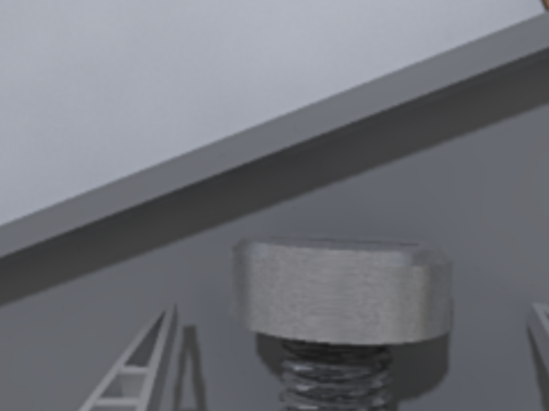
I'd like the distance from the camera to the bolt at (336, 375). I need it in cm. About 10.8 cm
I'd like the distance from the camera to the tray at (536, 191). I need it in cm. About 13.0 cm
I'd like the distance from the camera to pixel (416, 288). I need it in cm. About 10.1 cm
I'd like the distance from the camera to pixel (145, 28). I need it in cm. About 14.7 cm
